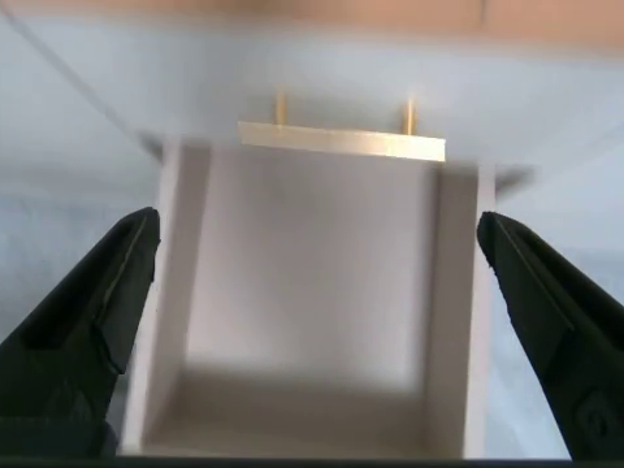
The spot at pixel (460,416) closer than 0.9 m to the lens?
Yes.
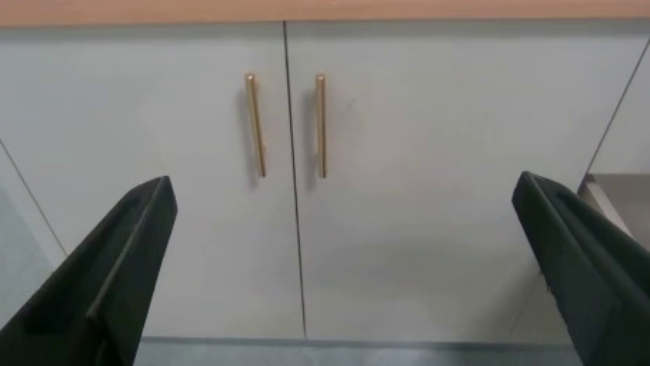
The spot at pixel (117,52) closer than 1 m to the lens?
Yes.
